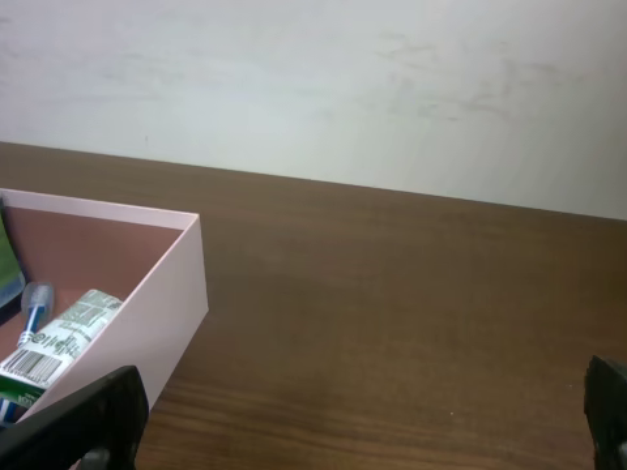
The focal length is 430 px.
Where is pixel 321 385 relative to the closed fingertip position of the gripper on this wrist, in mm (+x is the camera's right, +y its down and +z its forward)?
(-1, 73, 209)

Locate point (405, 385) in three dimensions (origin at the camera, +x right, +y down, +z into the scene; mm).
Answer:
(68, 111, 306)

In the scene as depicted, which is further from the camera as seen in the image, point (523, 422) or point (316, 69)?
point (316, 69)

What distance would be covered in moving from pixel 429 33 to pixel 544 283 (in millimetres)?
329

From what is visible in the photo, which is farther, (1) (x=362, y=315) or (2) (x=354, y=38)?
(2) (x=354, y=38)

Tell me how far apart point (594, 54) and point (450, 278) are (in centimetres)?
33.6

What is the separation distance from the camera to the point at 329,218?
1.732ft

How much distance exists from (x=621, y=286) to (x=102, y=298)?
0.498 meters

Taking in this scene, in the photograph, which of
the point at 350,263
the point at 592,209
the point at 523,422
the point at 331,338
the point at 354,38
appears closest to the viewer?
the point at 523,422

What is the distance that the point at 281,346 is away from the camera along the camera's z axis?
336 mm

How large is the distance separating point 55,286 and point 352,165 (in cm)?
39.1

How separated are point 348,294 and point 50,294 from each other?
24.6 centimetres

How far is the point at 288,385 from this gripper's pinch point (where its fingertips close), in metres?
0.222

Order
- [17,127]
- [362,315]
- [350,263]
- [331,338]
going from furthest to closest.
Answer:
[17,127] → [350,263] → [362,315] → [331,338]

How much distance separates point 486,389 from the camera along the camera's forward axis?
1.000 ft

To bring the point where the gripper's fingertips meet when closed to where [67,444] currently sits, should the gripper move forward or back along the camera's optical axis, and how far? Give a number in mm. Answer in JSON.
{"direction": "back", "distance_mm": 21}

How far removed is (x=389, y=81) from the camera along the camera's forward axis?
1.800 ft

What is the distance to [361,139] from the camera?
0.593m

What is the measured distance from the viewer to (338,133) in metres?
0.596

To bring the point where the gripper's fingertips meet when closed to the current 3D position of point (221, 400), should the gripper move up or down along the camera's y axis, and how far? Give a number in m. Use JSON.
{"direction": "down", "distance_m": 0.077}

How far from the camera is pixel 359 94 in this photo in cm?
56.5

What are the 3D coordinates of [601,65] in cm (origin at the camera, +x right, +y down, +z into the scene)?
(35.3, -20.8, 48.7)

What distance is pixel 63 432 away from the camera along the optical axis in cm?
7.3

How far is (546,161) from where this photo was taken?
0.555 m

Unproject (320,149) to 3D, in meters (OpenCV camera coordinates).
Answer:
(0.012, -0.123, 0.612)

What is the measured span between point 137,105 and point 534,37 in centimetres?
54.0

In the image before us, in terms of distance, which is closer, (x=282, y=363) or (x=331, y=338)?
(x=282, y=363)
